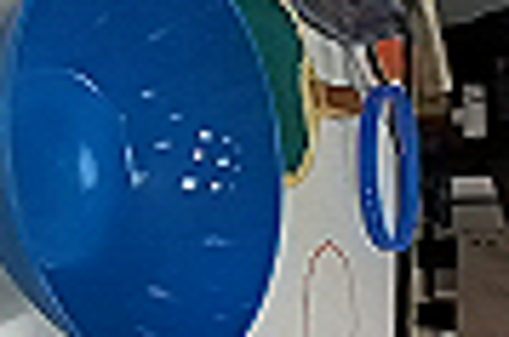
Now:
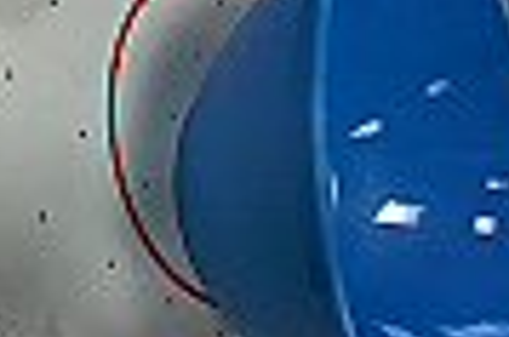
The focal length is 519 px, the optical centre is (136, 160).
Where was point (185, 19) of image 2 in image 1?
[21, 3]
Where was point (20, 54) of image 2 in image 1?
out of view
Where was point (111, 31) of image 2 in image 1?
out of view
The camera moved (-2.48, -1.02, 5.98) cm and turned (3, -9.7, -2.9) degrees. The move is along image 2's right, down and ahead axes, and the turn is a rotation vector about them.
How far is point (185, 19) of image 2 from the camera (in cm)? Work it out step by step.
Match in image 1: (21, 3)
Lens distortion: small
Corrected for the turn = (21, 3) rotated by (-3, 9.7, 2.9) degrees = (119, 32)
Parallax in x = 119 - 185 = -66 px
Pixels from centre = 119 - 136 = -17 px
Depth = (focal length · move right - pixels from centre · move ahead) / parallax = (519 · (-2.48) - (-17) · 5.98) / (-66) = (-1287.12 - (-101.66)) / (-66) = -1185.46 / (-66) = 18.0 cm
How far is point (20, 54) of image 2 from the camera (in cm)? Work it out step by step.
Match in image 1: out of view, so can't triangulate
Depth ≈ 13.3 cm
